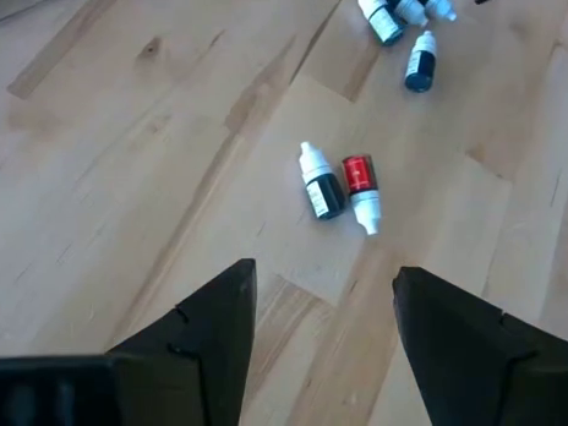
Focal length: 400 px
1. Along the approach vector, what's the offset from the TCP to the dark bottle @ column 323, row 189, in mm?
140 mm.
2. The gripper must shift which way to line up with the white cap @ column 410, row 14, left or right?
Right.
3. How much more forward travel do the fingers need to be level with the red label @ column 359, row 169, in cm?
15.2 cm.
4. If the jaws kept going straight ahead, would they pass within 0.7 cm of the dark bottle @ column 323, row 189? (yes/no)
No.
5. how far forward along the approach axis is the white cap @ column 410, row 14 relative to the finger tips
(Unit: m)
0.243 m.
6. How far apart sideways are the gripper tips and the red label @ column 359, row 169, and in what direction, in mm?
Right by 32 mm.
